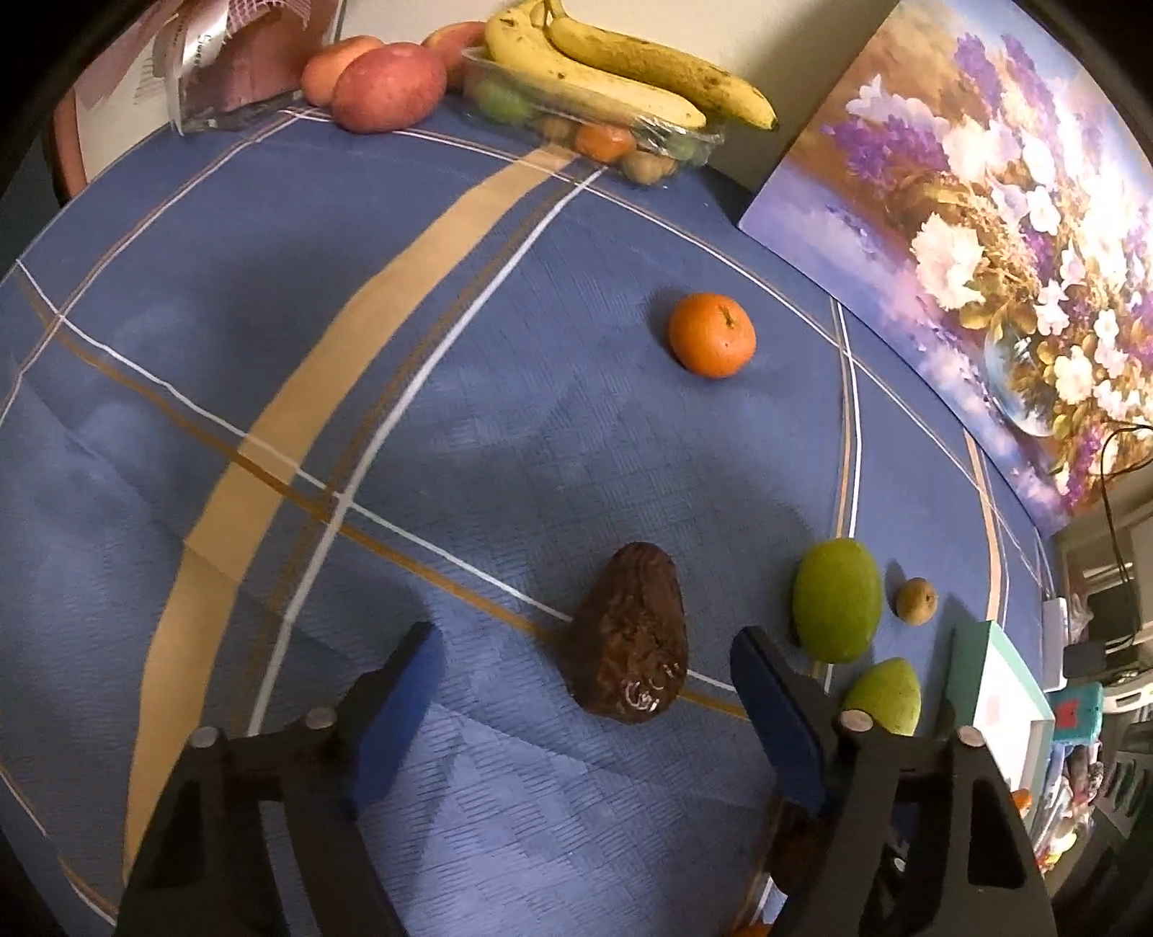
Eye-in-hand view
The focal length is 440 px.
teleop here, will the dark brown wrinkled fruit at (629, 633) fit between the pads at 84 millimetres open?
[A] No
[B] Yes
[B] Yes
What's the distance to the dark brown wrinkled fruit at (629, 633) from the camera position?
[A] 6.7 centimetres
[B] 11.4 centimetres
[B] 11.4 centimetres
